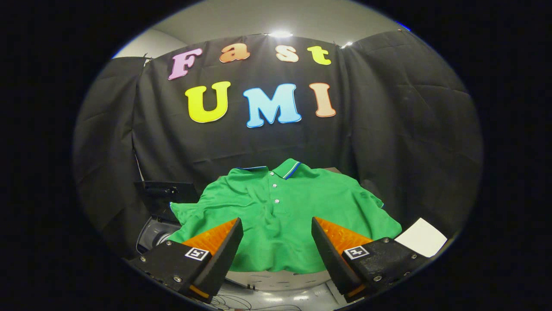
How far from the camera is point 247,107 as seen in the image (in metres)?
0.840

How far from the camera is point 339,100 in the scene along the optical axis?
89.7 cm

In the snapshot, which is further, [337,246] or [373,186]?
[373,186]

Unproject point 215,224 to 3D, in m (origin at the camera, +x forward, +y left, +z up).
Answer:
(0.198, 0.107, -0.121)

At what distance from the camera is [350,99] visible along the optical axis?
34.91 inches

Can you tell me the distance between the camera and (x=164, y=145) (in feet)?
2.340

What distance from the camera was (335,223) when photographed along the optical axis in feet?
0.625

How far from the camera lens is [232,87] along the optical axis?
787mm

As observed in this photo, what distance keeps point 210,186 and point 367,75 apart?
1.223 m

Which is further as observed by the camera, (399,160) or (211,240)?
(399,160)

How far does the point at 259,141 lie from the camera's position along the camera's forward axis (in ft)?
2.934

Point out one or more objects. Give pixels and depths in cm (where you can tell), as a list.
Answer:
- white flat sheet (422, 237)
- dark panel (166, 196): 39.3 cm
- green polo shirt (276, 216): 22.1 cm
- black cloth wall (388, 129): 69.0 cm

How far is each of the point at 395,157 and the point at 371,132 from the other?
0.258 metres

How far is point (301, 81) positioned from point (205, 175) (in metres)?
0.996

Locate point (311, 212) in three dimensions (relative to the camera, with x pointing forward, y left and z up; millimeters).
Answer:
(225, -55, -101)

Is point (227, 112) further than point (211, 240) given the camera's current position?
Yes

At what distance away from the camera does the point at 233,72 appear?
0.756 m

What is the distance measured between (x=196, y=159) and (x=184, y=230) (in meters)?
0.782
